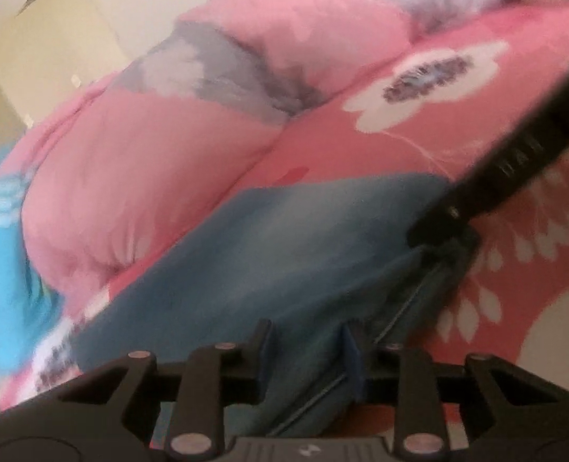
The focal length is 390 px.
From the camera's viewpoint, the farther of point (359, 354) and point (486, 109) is point (486, 109).
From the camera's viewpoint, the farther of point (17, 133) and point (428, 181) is point (17, 133).
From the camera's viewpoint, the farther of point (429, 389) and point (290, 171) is point (290, 171).
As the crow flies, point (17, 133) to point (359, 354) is 2349 millimeters.
